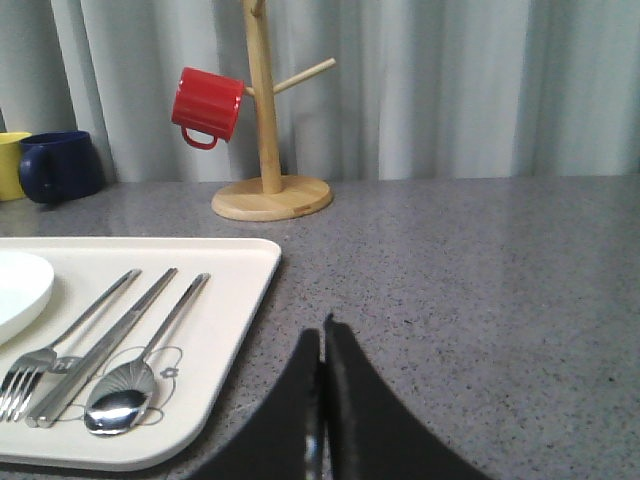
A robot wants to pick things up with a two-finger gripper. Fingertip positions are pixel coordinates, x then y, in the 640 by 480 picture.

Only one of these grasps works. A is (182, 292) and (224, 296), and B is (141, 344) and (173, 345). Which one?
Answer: B

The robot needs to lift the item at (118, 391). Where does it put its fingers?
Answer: [[144, 336], [181, 339]]

